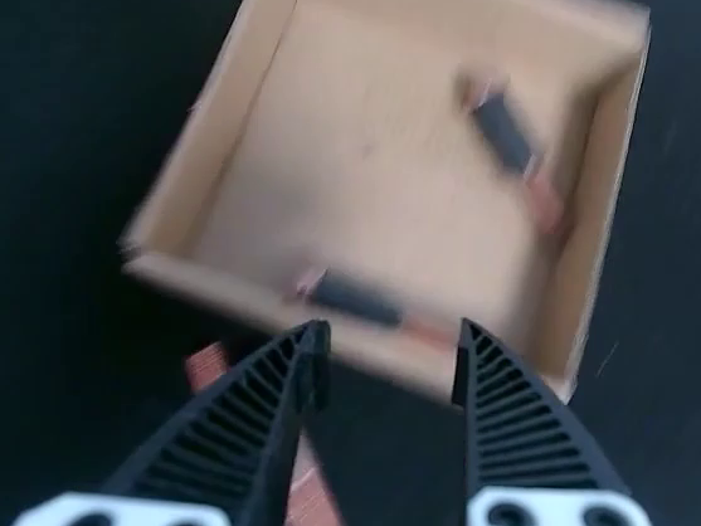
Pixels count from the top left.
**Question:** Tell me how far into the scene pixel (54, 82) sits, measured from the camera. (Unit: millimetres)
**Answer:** 253 mm

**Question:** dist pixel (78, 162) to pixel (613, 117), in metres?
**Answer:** 0.229 m

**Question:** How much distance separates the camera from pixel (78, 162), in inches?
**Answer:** 9.7 in

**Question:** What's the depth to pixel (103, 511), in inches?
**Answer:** 3.0 in

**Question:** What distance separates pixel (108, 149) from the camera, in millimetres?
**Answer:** 248 mm

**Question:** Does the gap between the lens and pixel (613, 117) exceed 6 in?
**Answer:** yes

